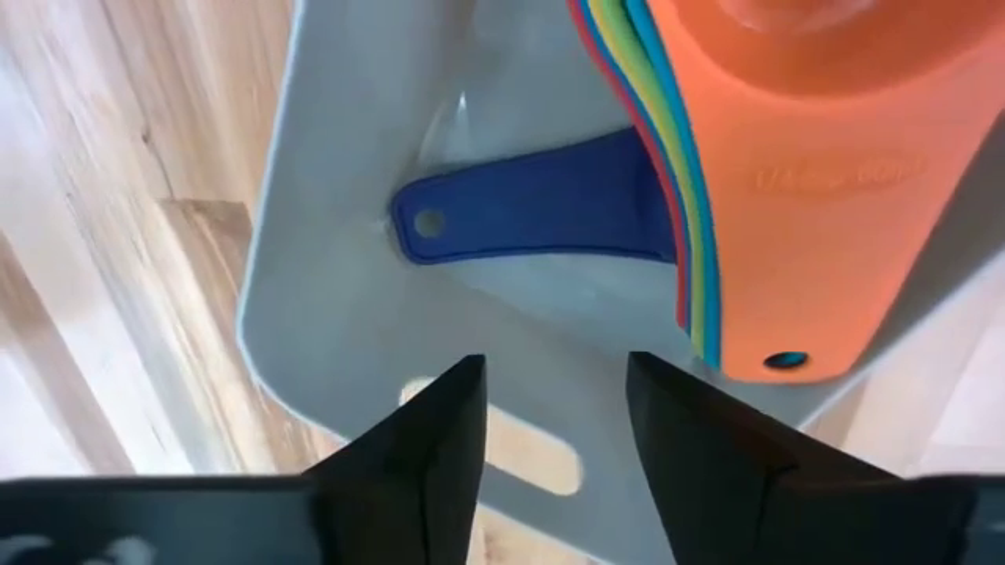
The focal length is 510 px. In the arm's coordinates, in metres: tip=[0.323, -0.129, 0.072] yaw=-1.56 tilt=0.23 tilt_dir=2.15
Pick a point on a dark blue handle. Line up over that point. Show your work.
Dark blue handle: at (570, 198)
Going straight down, the gripper lands at: (577, 250)
Gap right in the image ≈ -0.003 m
Gap up in the image ≈ 0.018 m
Image right, in the arm's axes = (cos(yaw), sin(yaw)) = (cos(-1.56), sin(-1.56)) = (0.011, -1.000)
Image up, in the arm's axes = (-sin(yaw), cos(yaw)) = (1.000, 0.011)
Move = gap right * image right + gap up * image up = -0.003 * (0.011, -1.000) + 0.018 * (1.000, 0.011) = (0.018, 0.003) m
New position = tip + move = (0.323, -0.129) + (0.018, 0.003) = (0.341, -0.126) m
Length of the move = sqrt(0.018^2 + 0.003^2) = 0.018 m
Lined up to begin with (within 0.02 m)? 0.018 < 0.02, so yes
